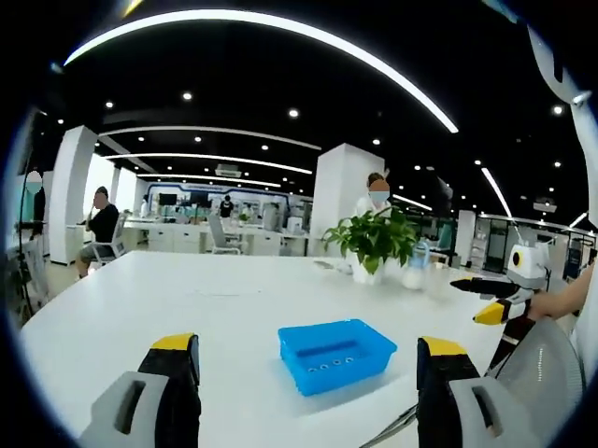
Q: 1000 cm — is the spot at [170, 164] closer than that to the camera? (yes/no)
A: Yes.
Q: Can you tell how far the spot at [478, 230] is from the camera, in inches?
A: 167.6 in.
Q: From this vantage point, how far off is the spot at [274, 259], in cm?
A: 109.1 cm.
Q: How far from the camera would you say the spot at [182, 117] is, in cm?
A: 241.5 cm.
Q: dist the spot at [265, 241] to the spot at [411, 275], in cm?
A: 236.5 cm.
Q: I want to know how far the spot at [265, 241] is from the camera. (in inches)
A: 112.3 in.
